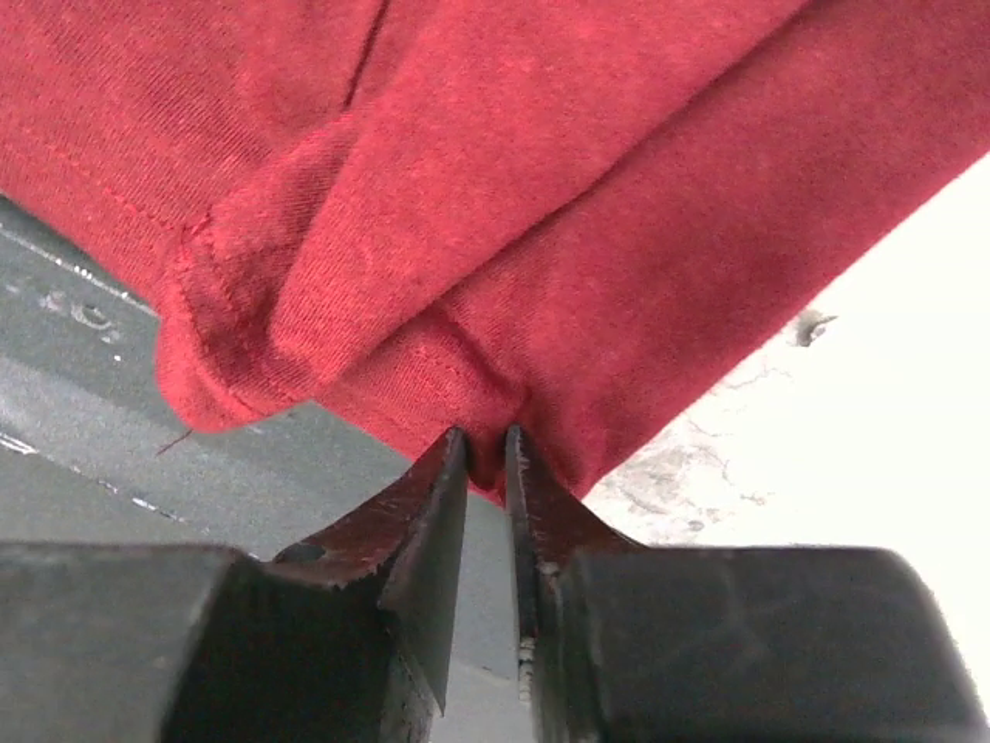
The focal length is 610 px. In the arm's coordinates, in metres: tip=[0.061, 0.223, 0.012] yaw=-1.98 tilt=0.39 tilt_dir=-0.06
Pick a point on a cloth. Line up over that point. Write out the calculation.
Cloth: pixel (413, 215)
Spot straight below the gripper: (486, 443)
Gap right in the image ~ -0.008 m
Gap up in the image ~ 0.060 m
Image right, in the arm's axes = (cos(yaw), sin(yaw)) = (cos(-1.98), sin(-1.98)) = (-0.398, -0.917)
Image up, in the arm's axes = (-sin(yaw), cos(yaw)) = (0.917, -0.398)
Move = gap right * image right + gap up * image up = -0.008 * (-0.398, -0.917) + 0.060 * (0.917, -0.398) = (0.058, -0.017) m
New position = tip + move = (0.061, 0.223) + (0.058, -0.017) = (0.119, 0.206) m
Distance to move = sqrt(0.058**2 + (-0.017)**2) = 0.060 m
Already lined up (within 0.02 m)? 0.060 >= 0.02, so no
